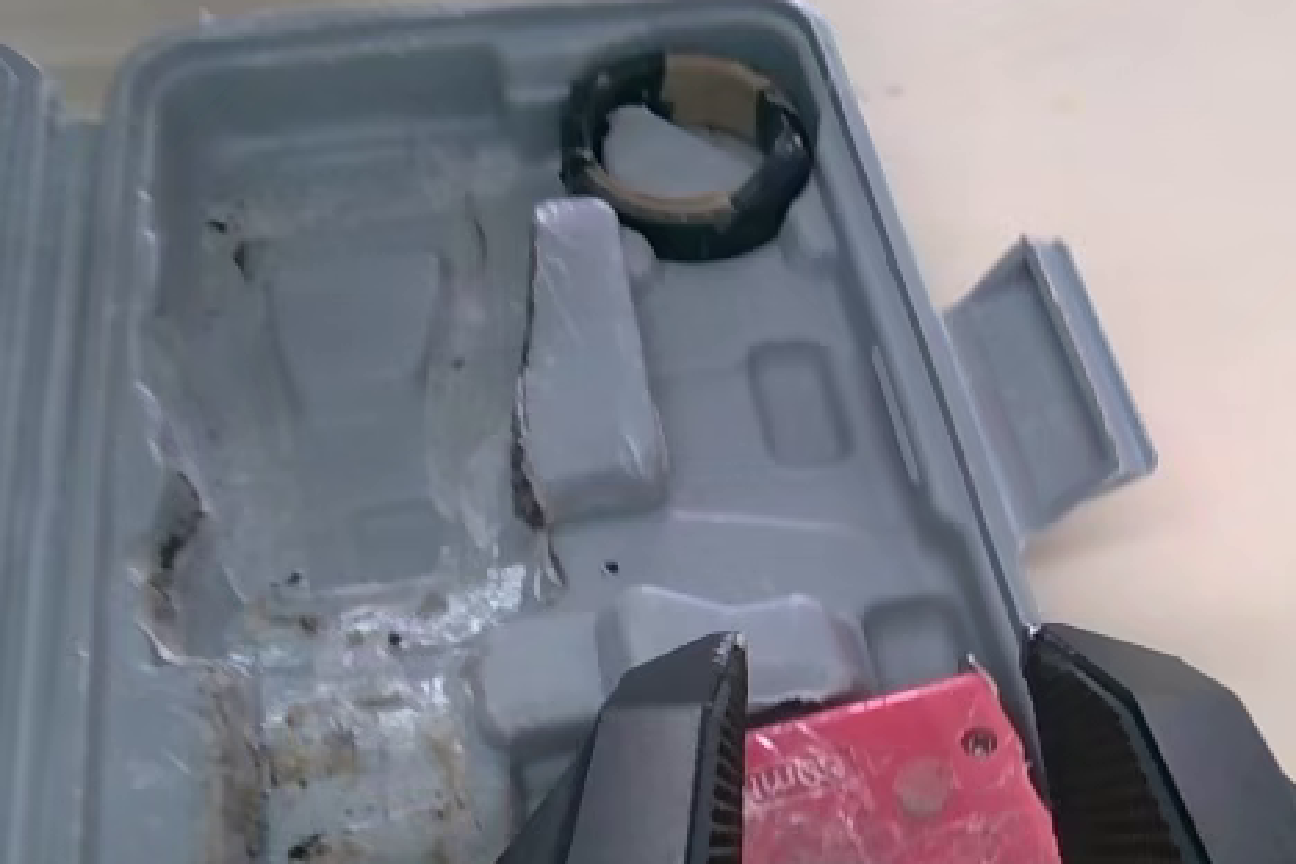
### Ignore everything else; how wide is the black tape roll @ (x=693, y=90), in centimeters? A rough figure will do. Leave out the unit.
4

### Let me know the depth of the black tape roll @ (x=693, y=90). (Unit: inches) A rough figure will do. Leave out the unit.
8

